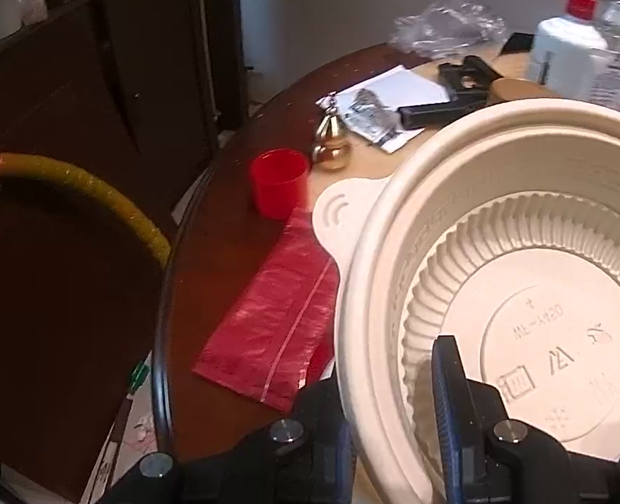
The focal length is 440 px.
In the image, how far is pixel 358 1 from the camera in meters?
1.457

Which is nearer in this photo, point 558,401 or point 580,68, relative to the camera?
point 558,401

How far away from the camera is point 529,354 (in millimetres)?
124

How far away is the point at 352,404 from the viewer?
8.0cm

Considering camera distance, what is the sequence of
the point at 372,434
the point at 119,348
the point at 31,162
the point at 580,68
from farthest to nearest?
the point at 119,348 > the point at 31,162 > the point at 580,68 > the point at 372,434

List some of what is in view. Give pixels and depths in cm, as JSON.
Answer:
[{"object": "cream plastic bowl", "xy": [565, 321], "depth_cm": 12.7}, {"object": "red cup", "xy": [276, 179], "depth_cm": 40.5}]

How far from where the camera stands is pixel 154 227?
969 millimetres

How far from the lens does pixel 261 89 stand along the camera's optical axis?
1.897 metres

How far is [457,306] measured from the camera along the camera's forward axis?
13.1cm

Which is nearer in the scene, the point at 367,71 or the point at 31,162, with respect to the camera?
the point at 367,71

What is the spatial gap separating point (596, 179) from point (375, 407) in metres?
0.109

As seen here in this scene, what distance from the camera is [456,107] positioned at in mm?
492

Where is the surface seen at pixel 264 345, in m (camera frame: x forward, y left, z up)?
(0.301, 0.033, -0.065)

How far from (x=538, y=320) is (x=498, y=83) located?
316 mm

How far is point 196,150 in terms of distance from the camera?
1517 mm

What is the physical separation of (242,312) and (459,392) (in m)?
0.244

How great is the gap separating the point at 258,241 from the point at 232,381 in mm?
138

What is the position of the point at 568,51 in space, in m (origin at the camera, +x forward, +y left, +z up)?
(0.321, -0.233, 0.189)
